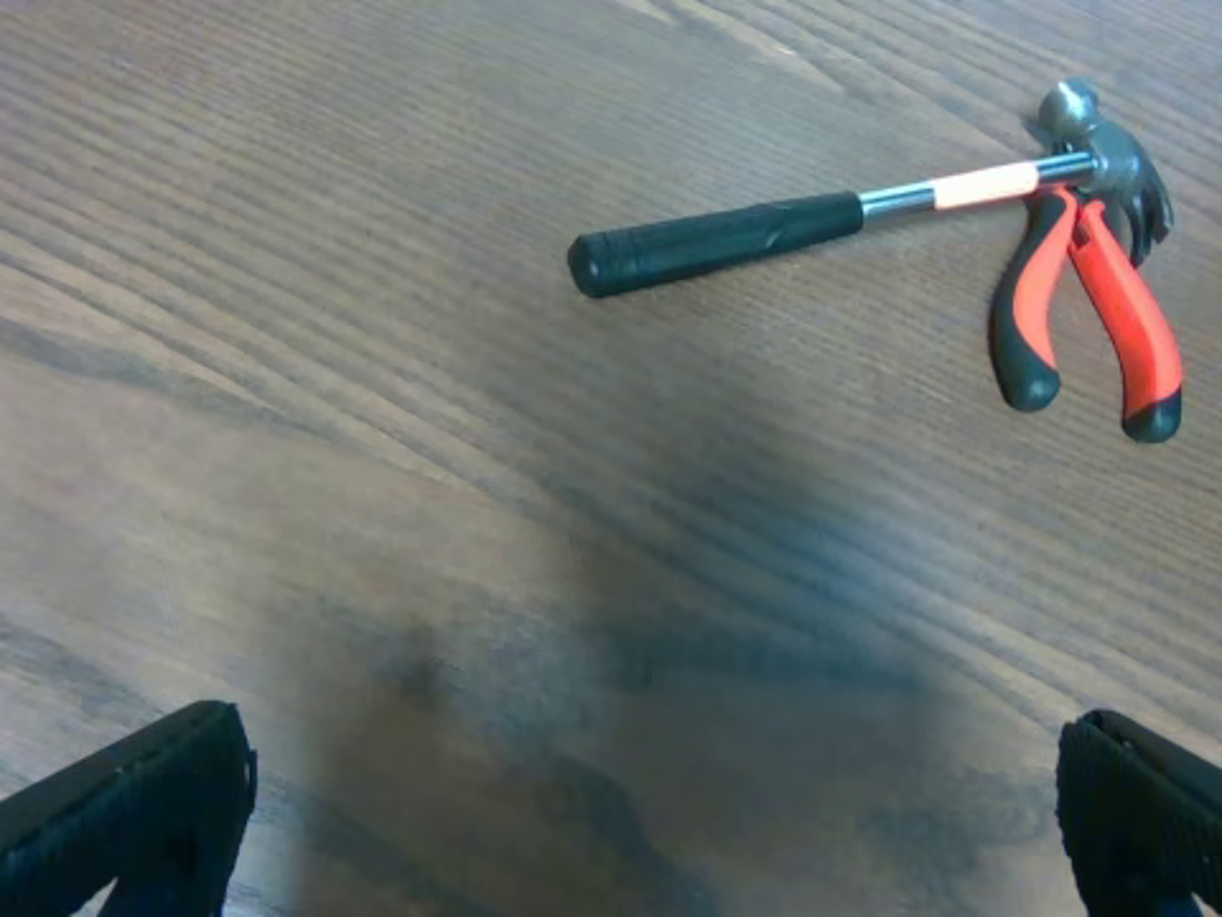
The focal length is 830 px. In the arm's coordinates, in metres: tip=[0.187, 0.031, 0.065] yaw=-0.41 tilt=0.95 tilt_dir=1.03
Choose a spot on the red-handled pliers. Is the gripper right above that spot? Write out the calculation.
Red-handled pliers: at (1067, 217)
Going straight down, the gripper lands at: (583, 810)
Gap right in the picture: about 0.135 m
Gap up in the picture: about 0.164 m
Picture right, in the arm's axes = (cos(yaw), sin(yaw)) = (cos(-0.41), sin(-0.41)) = (0.917, -0.399)
Picture up, in the arm's axes = (-sin(yaw), cos(yaw)) = (0.399, 0.917)
Move = gap right * picture right + gap up * picture up = 0.135 * (0.917, -0.399) + 0.164 * (0.399, 0.917) = (0.189, 0.097) m
New position = tip + move = (0.187, 0.031) + (0.189, 0.097) = (0.376, 0.128) m
Distance to move = sqrt(0.189^2 + 0.097^2) = 0.212 m
Lined up (within 0.02 m)? 0.212 >= 0.02, so no
